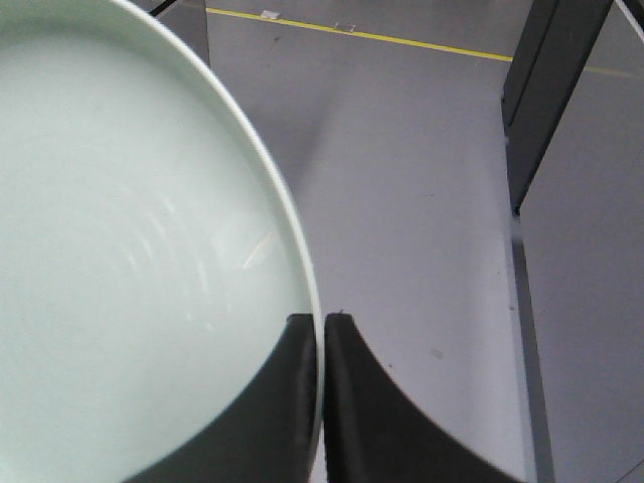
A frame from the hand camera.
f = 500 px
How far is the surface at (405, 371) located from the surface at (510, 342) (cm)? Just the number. 31.5
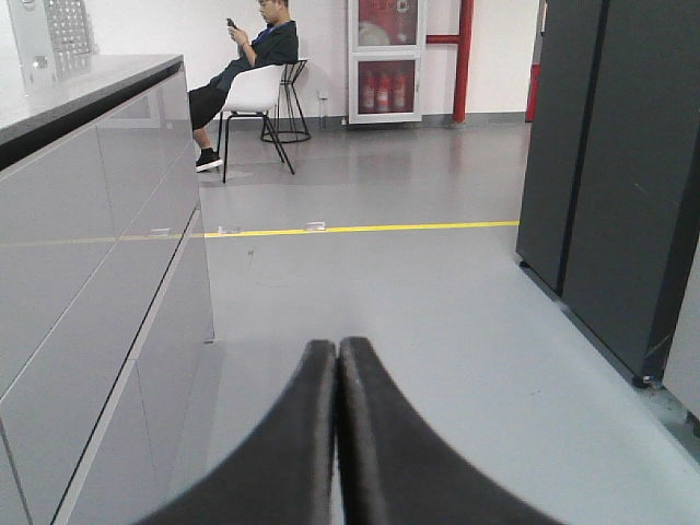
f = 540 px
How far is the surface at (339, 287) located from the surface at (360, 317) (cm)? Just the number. 25.3
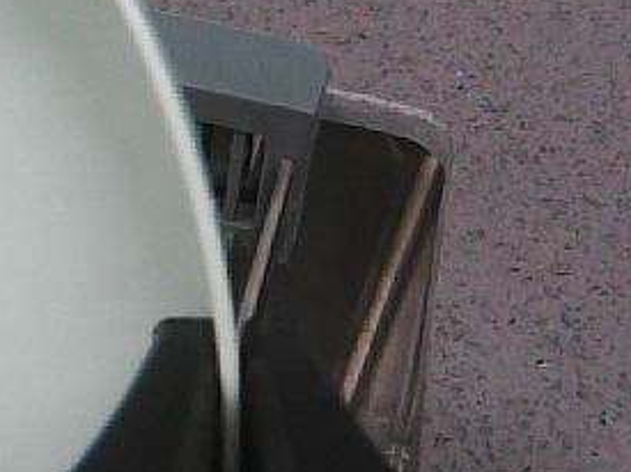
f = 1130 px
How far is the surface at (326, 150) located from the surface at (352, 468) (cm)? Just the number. 32.5
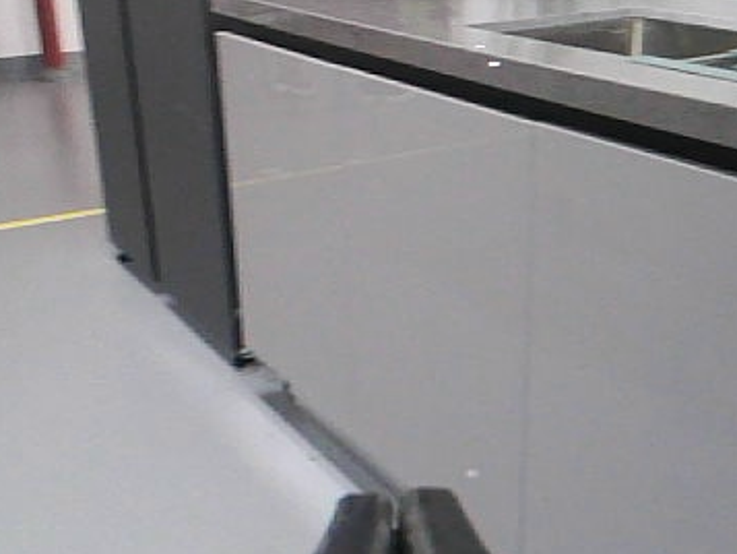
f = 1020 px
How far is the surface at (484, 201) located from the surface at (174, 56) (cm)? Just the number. 111.4
